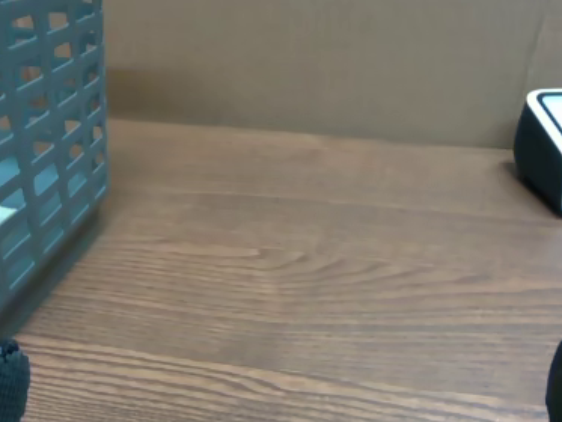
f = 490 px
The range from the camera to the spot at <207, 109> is 0.650 m.
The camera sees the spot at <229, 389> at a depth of 0.294 m.
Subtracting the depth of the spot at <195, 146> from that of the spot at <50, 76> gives -0.287 m.
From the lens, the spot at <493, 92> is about 0.568 m away.
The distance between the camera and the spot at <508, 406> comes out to 0.287 m.
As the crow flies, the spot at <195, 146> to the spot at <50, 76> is 0.290 m.
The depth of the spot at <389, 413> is 0.282 m.
